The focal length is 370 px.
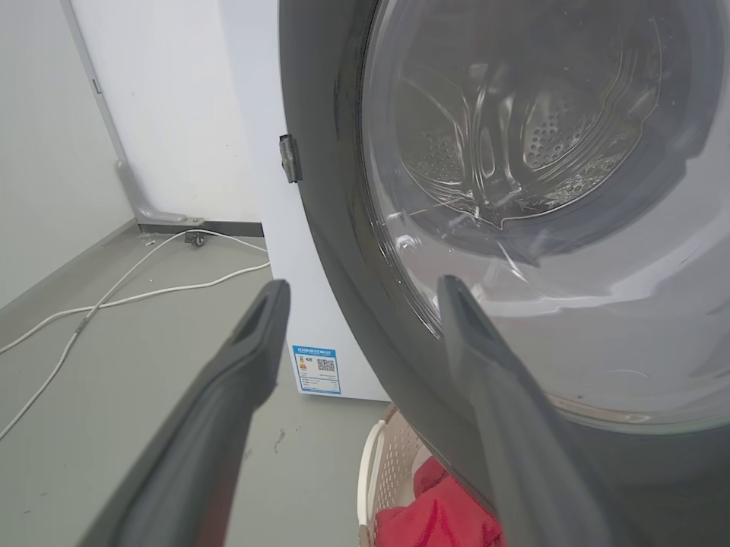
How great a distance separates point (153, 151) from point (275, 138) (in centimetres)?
88.0

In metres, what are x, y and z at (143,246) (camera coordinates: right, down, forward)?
(-0.699, -0.086, 1.189)

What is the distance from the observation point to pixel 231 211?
1.154 meters

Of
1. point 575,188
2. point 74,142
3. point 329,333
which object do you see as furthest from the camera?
point 74,142

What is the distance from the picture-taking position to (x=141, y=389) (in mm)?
725

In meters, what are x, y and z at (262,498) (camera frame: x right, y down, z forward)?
(-0.147, 0.325, 0.544)

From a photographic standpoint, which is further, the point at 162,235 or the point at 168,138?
the point at 162,235

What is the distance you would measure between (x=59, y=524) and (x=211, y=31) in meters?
0.978

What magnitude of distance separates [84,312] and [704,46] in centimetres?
121.4

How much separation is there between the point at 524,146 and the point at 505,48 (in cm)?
10.6

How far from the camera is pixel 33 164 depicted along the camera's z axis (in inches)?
33.60

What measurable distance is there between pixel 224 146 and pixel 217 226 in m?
0.275

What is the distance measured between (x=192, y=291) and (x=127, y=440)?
0.420m

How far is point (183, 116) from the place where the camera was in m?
0.994

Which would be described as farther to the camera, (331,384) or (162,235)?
(162,235)

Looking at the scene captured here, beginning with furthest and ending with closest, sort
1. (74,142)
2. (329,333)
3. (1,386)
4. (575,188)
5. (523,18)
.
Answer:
(74,142) > (1,386) > (329,333) > (575,188) > (523,18)

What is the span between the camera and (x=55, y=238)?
3.051 ft

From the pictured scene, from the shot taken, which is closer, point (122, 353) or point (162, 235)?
point (122, 353)

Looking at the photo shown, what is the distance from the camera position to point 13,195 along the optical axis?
818 millimetres

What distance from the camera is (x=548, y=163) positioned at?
41.4 centimetres

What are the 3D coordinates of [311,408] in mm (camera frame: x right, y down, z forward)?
(-94, 235, 661)

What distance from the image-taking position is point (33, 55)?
0.810 metres

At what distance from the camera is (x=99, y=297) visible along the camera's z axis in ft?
3.202
